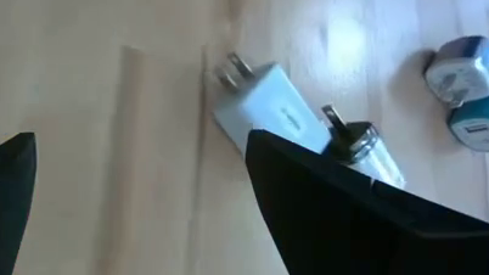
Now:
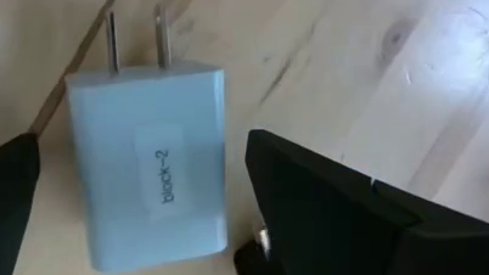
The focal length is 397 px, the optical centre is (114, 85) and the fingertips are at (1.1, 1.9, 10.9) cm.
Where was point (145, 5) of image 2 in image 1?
[220, 56]
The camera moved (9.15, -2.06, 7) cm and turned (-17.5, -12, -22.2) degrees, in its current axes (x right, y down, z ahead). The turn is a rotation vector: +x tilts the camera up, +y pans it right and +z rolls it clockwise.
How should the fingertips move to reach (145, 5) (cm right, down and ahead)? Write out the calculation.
In image 1: (220, 56)
Lens distortion: small
With the camera's turn undone = (220, 56) rotated by (17.5, 12, 22.2) degrees = (353, -10)
Disparity in x = 353 - 145 = 208 px
Pixels from centre = 353 - 114 = 239 px
Depth = (focal length · move right - pixels from centre · move ahead) / disparity = (397 · 9.15 - 239 · 7) / 208 = (3632.55 - 1673) / 208 = 1959.55 / 208 = 9.4 cm
Right of the camera = (x - centre x) · depth / focal length = (145 - 114) · 9.4 / 397 = 0.7 cm
Down from the camera = (y - centre y) · depth / focal length = (5 - 85) · 9.4 / 397 = -1.9 cm
Offset = (right, down, depth) - fingertips = (0.7, -1.9, 9.4) - (1.1, 1.9, 10.9) = (-0.4, -3.8, -1.5) cm
Between the fingers? no
